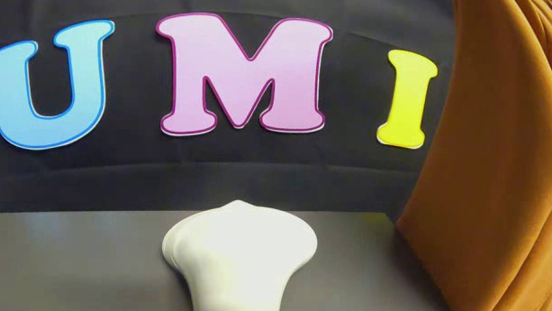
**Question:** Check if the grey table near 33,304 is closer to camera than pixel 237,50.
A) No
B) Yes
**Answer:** B

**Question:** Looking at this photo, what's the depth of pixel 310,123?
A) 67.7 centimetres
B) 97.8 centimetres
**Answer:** A

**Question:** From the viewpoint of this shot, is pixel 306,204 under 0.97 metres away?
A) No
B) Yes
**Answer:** B

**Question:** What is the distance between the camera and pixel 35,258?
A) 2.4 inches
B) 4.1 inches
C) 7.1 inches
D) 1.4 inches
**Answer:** C

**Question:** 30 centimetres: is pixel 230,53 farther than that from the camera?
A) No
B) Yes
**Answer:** B

